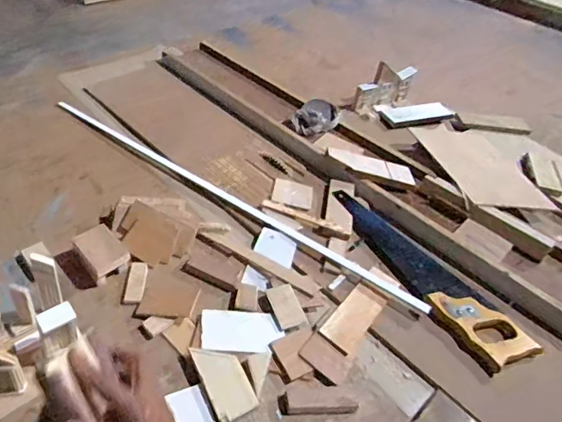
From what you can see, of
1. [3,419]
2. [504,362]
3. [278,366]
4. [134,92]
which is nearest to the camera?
[3,419]

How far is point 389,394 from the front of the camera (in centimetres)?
69.4

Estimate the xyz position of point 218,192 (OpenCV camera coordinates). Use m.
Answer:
(-0.126, -0.040, 0.895)

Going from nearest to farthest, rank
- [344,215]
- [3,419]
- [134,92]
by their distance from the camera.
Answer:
[3,419] < [344,215] < [134,92]

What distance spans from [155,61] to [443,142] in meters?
0.81

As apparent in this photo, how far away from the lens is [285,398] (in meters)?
0.65

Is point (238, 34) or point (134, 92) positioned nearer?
point (134, 92)

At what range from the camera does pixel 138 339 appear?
2.203 feet

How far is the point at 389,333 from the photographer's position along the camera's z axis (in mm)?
754

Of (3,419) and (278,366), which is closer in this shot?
(3,419)

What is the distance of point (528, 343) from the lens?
767 millimetres

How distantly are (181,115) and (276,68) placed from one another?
1.819 ft

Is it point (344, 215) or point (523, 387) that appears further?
point (344, 215)

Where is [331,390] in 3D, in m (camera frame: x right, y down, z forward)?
(0.065, 0.243, 0.677)

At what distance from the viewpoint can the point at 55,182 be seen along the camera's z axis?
2.891ft

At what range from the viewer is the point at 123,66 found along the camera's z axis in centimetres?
124.1

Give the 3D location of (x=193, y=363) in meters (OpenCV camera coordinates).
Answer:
(-0.124, 0.207, 0.644)

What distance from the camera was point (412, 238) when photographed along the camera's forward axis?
3.075 ft

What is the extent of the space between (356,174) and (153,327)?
50.6cm

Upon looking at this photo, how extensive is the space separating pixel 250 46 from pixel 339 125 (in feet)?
2.00

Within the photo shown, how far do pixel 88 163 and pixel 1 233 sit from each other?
22.6cm

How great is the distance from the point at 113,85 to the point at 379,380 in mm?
952

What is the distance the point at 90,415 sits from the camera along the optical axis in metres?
0.36
